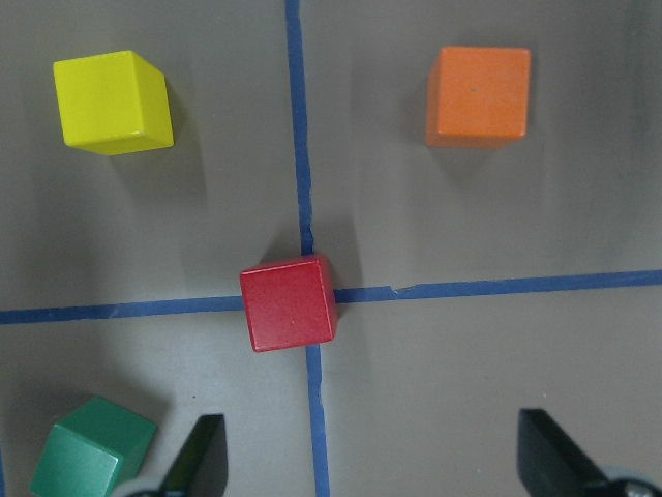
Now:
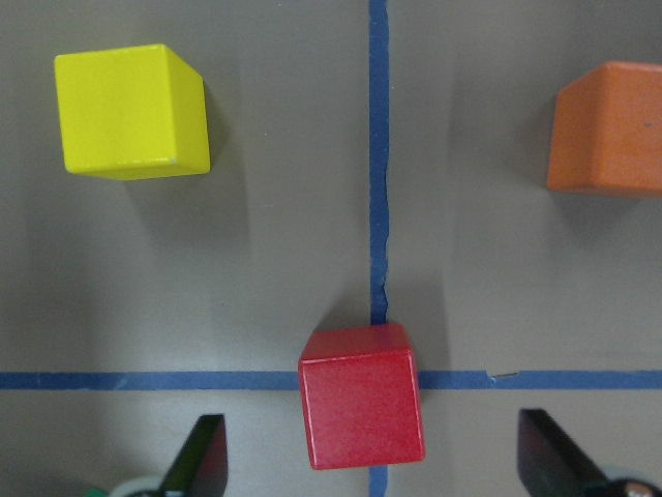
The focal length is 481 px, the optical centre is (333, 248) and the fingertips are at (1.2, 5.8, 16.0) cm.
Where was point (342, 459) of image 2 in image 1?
[275, 342]
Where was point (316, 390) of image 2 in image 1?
[252, 293]
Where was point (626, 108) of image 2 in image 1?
[457, 79]
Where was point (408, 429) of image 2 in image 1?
[320, 317]
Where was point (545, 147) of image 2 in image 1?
[423, 114]
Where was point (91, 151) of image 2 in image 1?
[83, 130]
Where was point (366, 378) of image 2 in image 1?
[289, 282]
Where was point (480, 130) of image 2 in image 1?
[374, 104]
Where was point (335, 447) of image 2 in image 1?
[269, 334]
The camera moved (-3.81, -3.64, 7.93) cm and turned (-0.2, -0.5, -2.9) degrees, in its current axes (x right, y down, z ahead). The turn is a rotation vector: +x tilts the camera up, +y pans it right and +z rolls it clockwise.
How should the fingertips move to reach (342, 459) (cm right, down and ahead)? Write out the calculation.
In image 1: (275, 342)
Lens distortion: small
Without the rotation = (275, 342) rotated by (0.2, 0.5, 2.9) degrees = (275, 337)
Parallax in y = 337 − 459 = -122 px
Pixels from centre = 337 − 248 = 89 px
Depth = (focal length × move down − pixels from centre × move ahead) ÷ parallax = (481 × (-3.64) − 89 × 7.93) ÷ (-122) = (-1750.84 − 705.77) ÷ (-122) = -2456.61 ÷ (-122) = 20.1 cm
Right of the camera = (x − centre x) × depth ÷ focal length = (342 − 333) × 20.1 ÷ 481 = 0.4 cm
Down from the camera = (y − centre y) × depth ÷ focal length = (459 − 248) × 20.1 ÷ 481 = 8.8 cm
Offset = (right, down, depth) − fingertips = (0.4, 8.8, 20.1) − (1.2, 5.8, 16.0) = (-0.8, 3.0, 4.1) cm
Between the fingers? no
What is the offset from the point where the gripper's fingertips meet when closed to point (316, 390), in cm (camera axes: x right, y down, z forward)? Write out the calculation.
In image 1: (252, 293)
Lens distortion: small
Without the rotation = (252, 293) rotated by (0.2, 0.5, 2.9) degrees = (254, 287)
Parallax in y = 287 − 390 = -103 px
Pixels from centre = 287 − 248 = 39 px
Depth = (focal length × move down − pixels from centre × move ahead) ÷ parallax = (481 × (-3.64) − 39 × 7.93) ÷ (-103) = (-1750.84 − 309.27) ÷ (-103) = -2060.11 ÷ (-103) = 20.0 cm
Right of the camera = (x − centre x) × depth ÷ focal length = (316 − 333) × 20.0 ÷ 481 = -0.7 cm
Down from the camera = (y − centre y) × depth ÷ focal length = (390 − 248) × 20.0 ÷ 481 = 5.9 cm
Offset = (right, down, depth) − fingertips = (-0.7, 5.9, 20.0) − (1.2, 5.8, 16.0) = (-1.9, 0.1, 4.0) cm
Between the fingers? no
